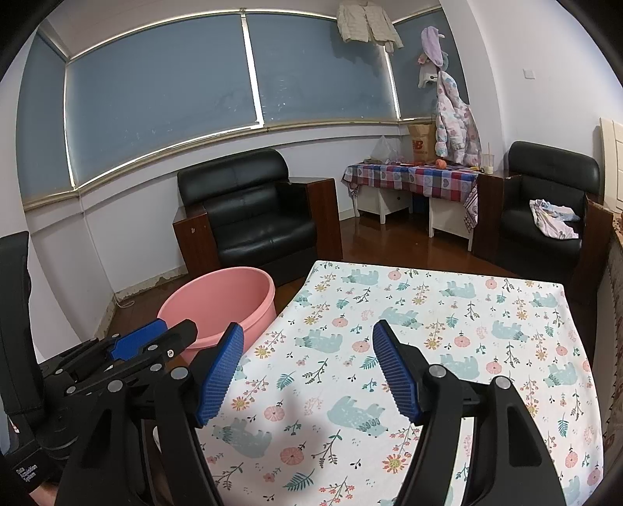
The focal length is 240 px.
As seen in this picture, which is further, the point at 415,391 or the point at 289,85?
the point at 289,85

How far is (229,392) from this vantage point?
0.252 m

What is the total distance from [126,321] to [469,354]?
5.836ft

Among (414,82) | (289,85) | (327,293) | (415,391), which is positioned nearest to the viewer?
(415,391)

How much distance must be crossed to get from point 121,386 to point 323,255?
4.523ft

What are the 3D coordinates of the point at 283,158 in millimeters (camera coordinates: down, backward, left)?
(-870, -1823, 212)

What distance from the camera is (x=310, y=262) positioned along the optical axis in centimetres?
140.2

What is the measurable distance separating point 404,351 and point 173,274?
1991mm

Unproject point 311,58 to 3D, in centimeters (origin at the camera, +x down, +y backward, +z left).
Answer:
(-183.2, -155.4, -1.5)

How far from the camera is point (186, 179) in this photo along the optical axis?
1.412 metres

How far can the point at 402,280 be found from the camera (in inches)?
15.94

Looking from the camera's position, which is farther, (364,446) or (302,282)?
(302,282)

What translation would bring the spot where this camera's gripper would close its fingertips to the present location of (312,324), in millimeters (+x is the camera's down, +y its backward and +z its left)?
(54, -222, -3)

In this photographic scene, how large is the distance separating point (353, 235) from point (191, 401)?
1930mm

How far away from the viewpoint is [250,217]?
1.548m

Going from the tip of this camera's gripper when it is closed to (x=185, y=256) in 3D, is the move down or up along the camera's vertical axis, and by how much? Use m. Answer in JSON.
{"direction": "up", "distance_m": 0.075}

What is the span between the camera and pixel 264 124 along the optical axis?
1642 mm

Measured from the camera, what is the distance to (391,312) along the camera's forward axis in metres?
0.345

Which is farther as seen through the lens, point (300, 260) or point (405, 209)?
point (405, 209)

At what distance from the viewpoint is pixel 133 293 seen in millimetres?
1569

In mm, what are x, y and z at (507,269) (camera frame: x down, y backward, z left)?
(27, -1067, -1171)

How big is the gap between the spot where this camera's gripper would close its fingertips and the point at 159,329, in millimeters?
132

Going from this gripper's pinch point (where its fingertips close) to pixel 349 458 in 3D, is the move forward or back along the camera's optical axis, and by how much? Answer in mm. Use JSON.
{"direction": "forward", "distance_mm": 37}

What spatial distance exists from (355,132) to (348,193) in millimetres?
623

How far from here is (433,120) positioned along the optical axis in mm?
1542

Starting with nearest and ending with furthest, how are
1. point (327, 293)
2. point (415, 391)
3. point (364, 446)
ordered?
1. point (415, 391)
2. point (364, 446)
3. point (327, 293)

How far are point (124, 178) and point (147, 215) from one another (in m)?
0.350
